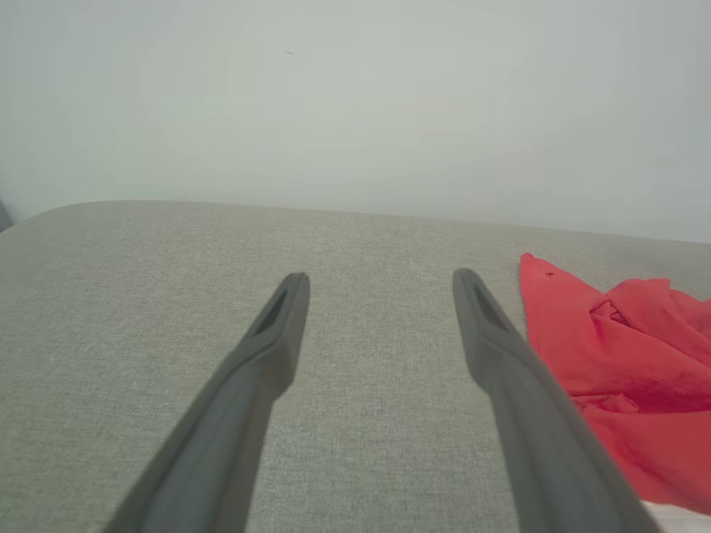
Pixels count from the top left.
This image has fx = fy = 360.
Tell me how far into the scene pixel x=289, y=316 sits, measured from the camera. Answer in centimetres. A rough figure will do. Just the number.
9
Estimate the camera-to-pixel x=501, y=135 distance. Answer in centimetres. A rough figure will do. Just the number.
56
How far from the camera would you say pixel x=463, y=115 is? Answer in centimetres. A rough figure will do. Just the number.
55
